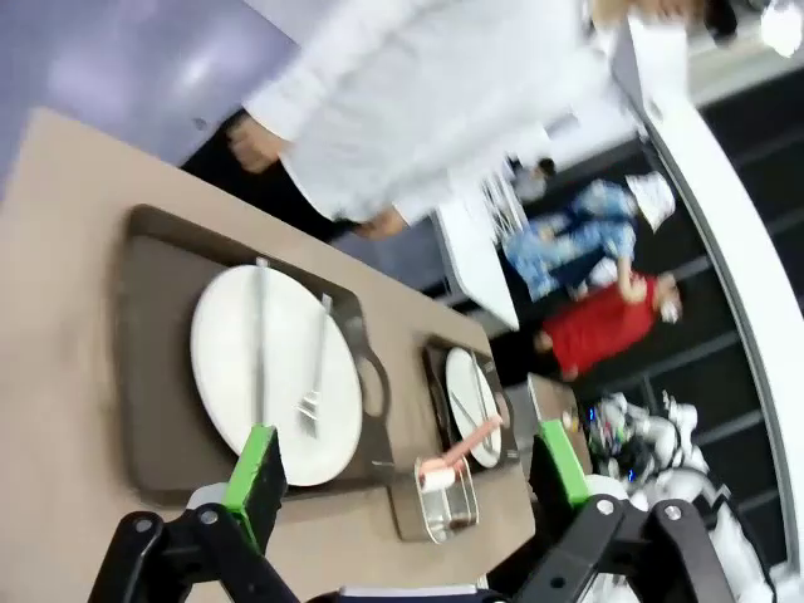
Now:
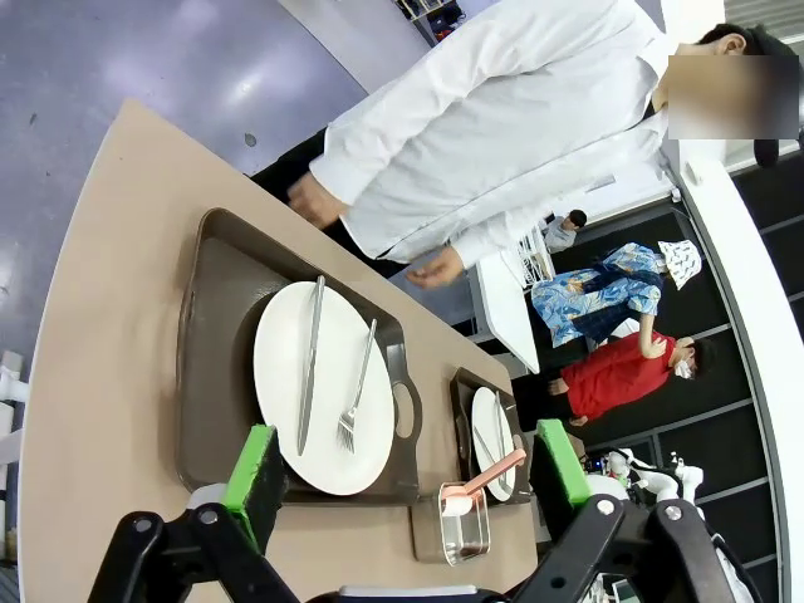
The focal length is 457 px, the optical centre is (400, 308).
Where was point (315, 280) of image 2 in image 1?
[256, 263]
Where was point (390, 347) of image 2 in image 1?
[348, 323]
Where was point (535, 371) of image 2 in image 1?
[515, 327]
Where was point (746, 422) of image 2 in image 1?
[736, 359]
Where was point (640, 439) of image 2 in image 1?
[631, 383]
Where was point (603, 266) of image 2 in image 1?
[574, 213]
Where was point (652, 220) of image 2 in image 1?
[621, 161]
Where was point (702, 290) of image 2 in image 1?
[679, 229]
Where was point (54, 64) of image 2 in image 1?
out of view
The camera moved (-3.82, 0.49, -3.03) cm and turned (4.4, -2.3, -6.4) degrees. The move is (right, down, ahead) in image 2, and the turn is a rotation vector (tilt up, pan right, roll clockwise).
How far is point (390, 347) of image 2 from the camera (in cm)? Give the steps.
Same point in image 1: (348, 323)
Lens distortion: small
Corrected for the turn = (348, 323) rotated by (-4.4, 2.3, 6.4) degrees = (363, 353)
Shift in x = 363 - 390 = -27 px
Pixels from centre = 363 - 400 = -37 px
Depth = (focal length * move right - pixels from centre * move ahead) / shift = (457 * (-3.82) - (-37) * (-3.03)) / (-27) = (-1745.74 - 112.11) / (-27) = -1857.85 / (-27) = 68.8 cm
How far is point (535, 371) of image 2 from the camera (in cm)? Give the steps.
Same point in image 1: (515, 327)
Lens distortion: small
Corrected for the turn = (515, 327) rotated by (-4.4, 2.3, 6.4) degrees = (531, 377)
Shift in y = 377 - 371 = 6 px, too small to triangulate
Depth by eye ≈ 172.2 cm
